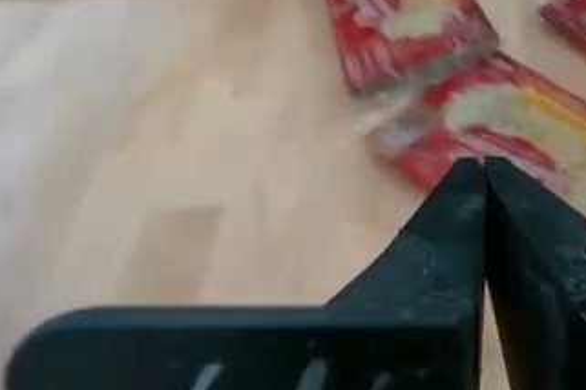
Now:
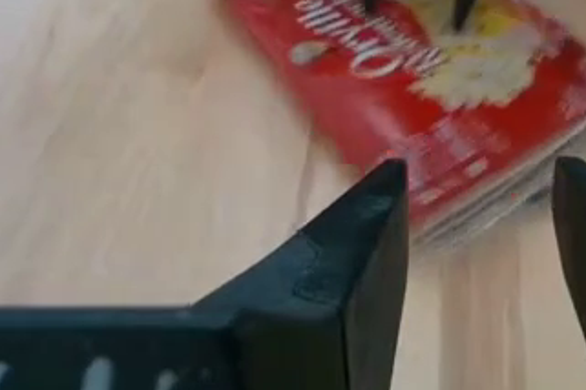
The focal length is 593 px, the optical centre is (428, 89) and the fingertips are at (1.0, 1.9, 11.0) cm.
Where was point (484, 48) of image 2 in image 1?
out of view
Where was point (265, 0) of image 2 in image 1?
[421, 155]
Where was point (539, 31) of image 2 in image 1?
out of view
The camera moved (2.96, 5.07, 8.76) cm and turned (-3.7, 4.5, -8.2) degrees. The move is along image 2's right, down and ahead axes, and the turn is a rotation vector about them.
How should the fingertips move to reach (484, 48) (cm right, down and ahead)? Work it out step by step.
In image 1: out of view, so can't triangulate
Depth ~ 22.2 cm
Right of the camera = (x - centre x) * depth / focal length = (484 - 428) * 22.2 / 593 = 2.1 cm
Down from the camera = (y - centre y) * depth / focal length = (48 - 89) * 22.2 / 593 = -1.5 cm
Offset = (right, down, depth) - fingertips = (2.1, -1.5, 22.2) - (1.0, 1.9, 11.0) = (1.1, -3.4, 11.2) cm
Between the fingers? no
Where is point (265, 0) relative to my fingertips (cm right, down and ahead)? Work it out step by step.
In image 1: (421, 155)
Lens distortion: small
Without the rotation = (421, 155) rotated by (3.7, -4.5, 8.2) degrees = (368, 112)
Parallax in y = 112 - 0 = 112 px
Pixels from centre = 112 - 89 = 23 px
Depth = (focal length * move down - pixels from centre * move ahead) / parallax = (593 * 5.07 - 23 * 8.76) / 112 = (3006.51 - 201.48) / 112 = 2805.03 / 112 = 25.0 cm
Right of the camera = (x - centre x) * depth / focal length = (265 - 428) * 25.0 / 593 = -6.9 cm
Down from the camera = (y - centre y) * depth / focal length = (0 - 89) * 25.0 / 593 = -3.8 cm
Offset = (right, down, depth) - fingertips = (-6.9, -3.8, 25.0) - (1.0, 1.9, 11.0) = (-7.9, -5.7, 14.0) cm
Between the fingers? no
